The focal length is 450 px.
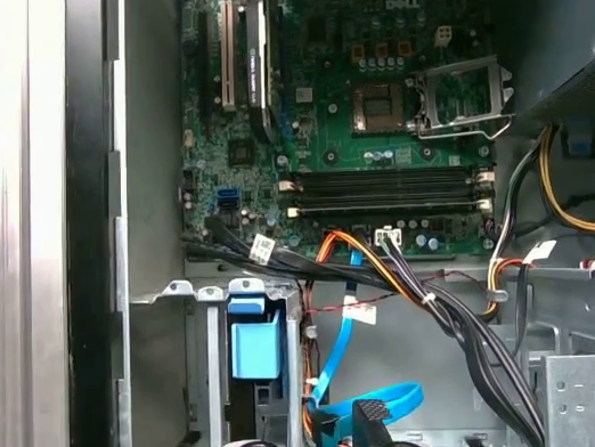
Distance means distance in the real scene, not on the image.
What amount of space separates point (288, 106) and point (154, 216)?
141mm

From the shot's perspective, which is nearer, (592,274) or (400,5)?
(592,274)

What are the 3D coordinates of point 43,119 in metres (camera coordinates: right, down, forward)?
(-0.226, -0.093, 0.403)

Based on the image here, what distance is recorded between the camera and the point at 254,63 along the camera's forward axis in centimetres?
30.0

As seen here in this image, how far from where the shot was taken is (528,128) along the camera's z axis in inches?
13.49

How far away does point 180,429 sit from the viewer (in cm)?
33.6

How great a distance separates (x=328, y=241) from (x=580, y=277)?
0.16 metres

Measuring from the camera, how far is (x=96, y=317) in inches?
8.02

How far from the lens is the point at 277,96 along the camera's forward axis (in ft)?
1.07

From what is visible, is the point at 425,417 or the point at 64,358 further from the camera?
the point at 64,358

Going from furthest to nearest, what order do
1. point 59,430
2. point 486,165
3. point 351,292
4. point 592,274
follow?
point 59,430 → point 486,165 → point 351,292 → point 592,274

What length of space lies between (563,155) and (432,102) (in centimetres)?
11.3

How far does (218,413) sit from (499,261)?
8.88 inches

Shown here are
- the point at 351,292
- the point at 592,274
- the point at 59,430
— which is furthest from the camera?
the point at 59,430

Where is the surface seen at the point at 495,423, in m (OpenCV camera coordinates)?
(0.157, 0.159, 0.350)

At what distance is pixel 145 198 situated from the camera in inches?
11.44

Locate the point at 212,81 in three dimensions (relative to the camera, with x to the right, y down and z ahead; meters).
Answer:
(-0.069, -0.115, 0.371)

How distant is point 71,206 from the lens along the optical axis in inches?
8.22

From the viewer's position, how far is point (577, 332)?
235 mm

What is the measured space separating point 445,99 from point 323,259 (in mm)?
158

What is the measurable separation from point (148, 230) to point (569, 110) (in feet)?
0.95

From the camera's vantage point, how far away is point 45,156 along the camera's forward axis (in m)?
0.40

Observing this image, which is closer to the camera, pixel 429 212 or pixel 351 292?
pixel 351 292
